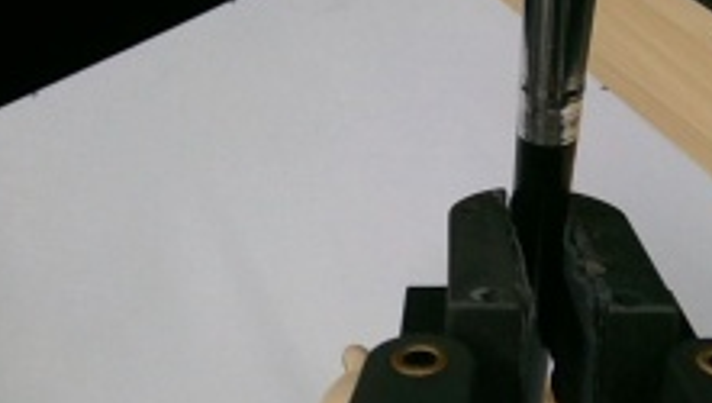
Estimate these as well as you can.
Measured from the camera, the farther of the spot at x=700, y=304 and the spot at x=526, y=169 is the spot at x=700, y=304.
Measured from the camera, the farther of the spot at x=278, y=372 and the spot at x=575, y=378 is the spot at x=278, y=372.
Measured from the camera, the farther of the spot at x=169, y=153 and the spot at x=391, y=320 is the spot at x=169, y=153.
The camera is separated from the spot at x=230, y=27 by 42.6cm.
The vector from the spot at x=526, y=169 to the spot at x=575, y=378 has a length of 2.7cm.
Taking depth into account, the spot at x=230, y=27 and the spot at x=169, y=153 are 9.6cm apart.
